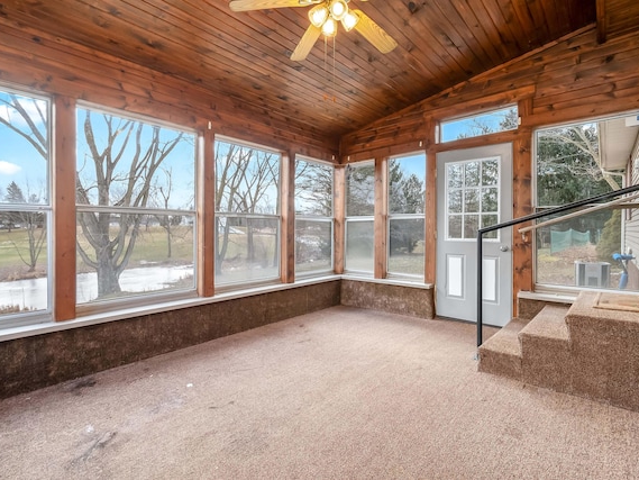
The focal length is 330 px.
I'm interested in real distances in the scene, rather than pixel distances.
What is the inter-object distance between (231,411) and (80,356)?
4.83 feet

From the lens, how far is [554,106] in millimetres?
3373

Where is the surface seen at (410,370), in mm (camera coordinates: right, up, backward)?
(754, -1074, -2718)

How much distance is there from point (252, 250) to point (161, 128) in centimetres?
165

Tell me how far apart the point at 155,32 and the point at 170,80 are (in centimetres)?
60

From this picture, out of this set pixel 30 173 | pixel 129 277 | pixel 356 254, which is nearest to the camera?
pixel 30 173

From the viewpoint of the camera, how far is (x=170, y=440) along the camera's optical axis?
6.13 feet

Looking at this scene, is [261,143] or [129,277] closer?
[129,277]

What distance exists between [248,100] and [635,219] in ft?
13.6

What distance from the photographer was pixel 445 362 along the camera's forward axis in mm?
2862

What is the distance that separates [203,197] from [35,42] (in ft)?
5.51

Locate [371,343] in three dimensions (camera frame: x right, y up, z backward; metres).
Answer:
(0.53, -1.06, -3.39)

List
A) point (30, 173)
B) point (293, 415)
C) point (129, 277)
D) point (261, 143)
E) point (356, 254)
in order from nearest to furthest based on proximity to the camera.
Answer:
point (293, 415) → point (30, 173) → point (129, 277) → point (261, 143) → point (356, 254)

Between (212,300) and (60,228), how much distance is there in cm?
146

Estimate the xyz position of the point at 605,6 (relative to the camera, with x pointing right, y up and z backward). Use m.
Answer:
(2.37, 1.93, -2.67)

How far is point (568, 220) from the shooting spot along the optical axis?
3367mm

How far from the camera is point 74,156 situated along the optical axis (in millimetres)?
2740

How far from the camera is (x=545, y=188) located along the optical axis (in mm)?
3485

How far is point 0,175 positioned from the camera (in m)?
2.52

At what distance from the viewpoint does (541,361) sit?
93.0 inches

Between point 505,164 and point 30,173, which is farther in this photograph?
point 505,164

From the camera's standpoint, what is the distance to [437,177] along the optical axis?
4.24m
